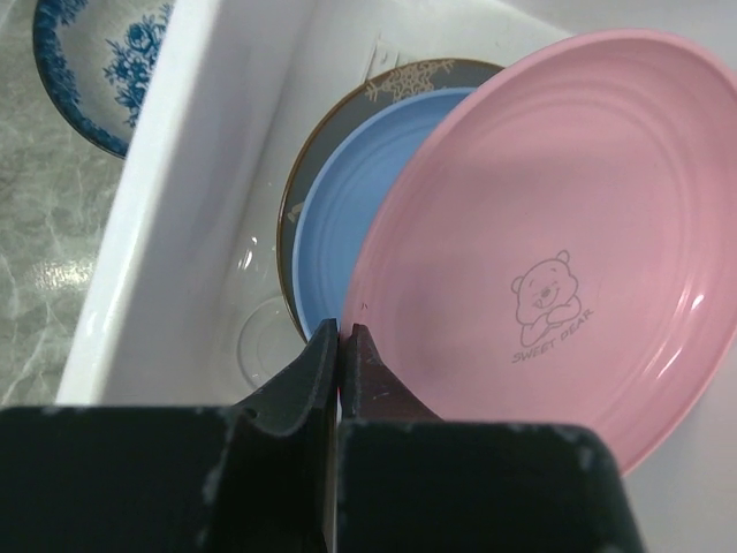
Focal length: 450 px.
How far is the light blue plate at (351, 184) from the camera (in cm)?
24.2
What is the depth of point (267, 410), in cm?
7.7
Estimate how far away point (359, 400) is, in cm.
8.3
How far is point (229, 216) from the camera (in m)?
0.24
